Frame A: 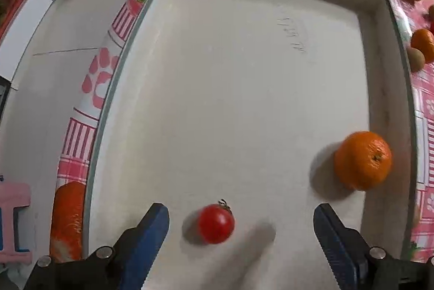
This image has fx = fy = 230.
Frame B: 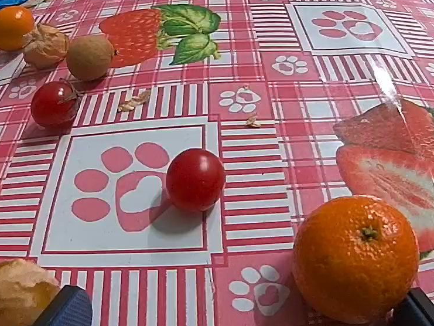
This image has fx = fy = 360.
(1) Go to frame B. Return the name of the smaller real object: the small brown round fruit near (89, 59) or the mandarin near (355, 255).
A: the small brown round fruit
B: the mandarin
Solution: A
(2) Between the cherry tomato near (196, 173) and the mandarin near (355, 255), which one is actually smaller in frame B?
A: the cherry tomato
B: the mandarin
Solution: A
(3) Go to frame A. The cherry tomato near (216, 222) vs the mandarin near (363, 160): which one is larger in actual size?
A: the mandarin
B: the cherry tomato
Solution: A
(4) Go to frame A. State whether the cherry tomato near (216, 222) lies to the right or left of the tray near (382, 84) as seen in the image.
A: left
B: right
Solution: A
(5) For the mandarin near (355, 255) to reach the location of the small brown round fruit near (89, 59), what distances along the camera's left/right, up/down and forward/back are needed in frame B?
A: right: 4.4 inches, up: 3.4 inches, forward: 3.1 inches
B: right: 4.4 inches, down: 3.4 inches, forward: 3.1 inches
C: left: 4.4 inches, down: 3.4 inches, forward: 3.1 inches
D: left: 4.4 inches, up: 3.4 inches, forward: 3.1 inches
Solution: D
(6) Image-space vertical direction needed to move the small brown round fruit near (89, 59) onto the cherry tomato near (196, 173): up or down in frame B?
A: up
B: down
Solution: B
